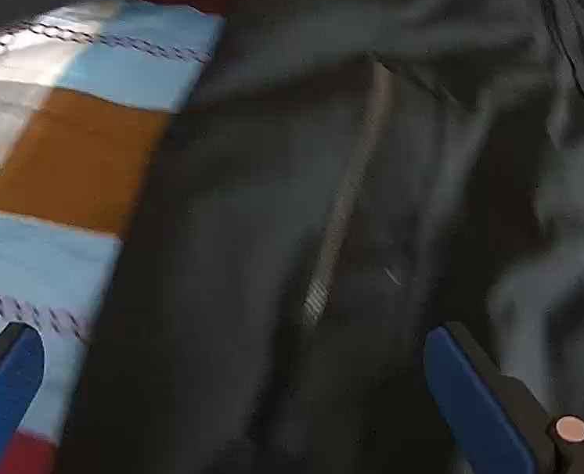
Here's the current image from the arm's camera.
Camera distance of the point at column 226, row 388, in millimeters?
143 mm

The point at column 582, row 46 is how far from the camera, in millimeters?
315 mm

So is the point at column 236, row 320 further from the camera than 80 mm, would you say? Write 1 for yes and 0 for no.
1

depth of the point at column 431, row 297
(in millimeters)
178 mm

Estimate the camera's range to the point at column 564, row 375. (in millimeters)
174 mm

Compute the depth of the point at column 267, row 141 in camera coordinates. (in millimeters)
184 mm

